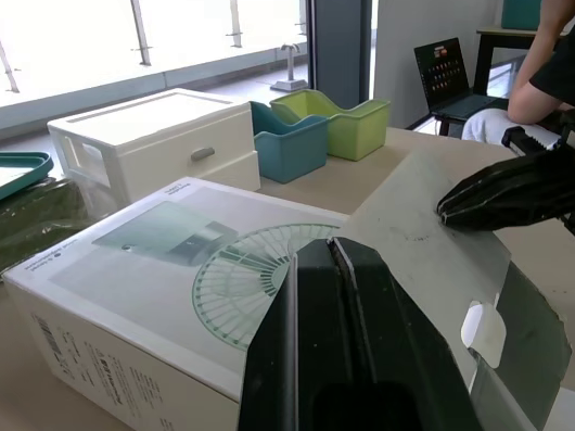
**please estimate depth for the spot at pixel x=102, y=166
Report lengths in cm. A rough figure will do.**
39

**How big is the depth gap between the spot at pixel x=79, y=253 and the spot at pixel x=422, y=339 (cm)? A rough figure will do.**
19

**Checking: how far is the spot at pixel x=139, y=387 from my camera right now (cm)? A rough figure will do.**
20

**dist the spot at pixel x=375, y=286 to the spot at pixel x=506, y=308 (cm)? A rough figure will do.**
15

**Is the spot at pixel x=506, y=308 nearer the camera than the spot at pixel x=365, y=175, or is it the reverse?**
spot at pixel x=506, y=308

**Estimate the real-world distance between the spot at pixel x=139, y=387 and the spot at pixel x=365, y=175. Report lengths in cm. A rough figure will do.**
41

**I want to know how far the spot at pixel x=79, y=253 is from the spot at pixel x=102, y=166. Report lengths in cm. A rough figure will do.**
16

